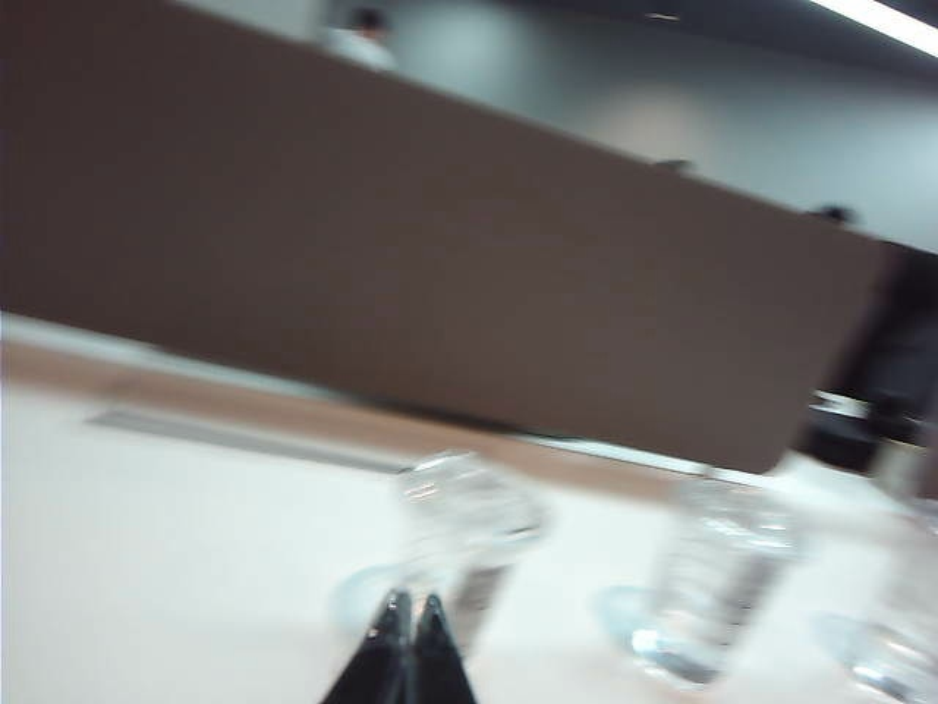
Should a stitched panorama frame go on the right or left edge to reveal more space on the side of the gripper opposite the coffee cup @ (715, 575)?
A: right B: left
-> B
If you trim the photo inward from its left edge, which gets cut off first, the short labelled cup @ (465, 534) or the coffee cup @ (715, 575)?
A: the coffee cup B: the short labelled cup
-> B
